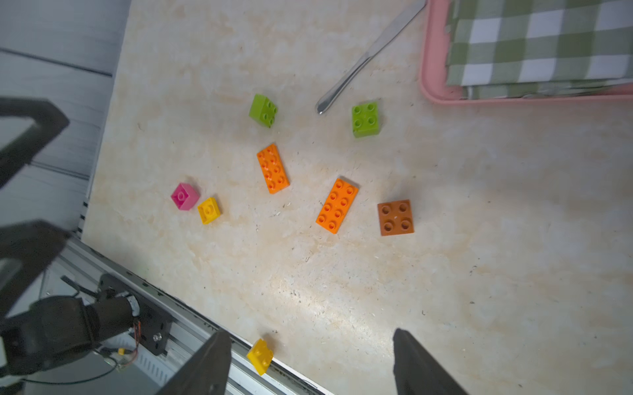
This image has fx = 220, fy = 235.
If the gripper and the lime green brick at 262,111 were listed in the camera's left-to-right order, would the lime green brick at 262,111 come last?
no
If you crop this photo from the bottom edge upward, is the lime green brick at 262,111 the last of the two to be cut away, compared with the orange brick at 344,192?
yes
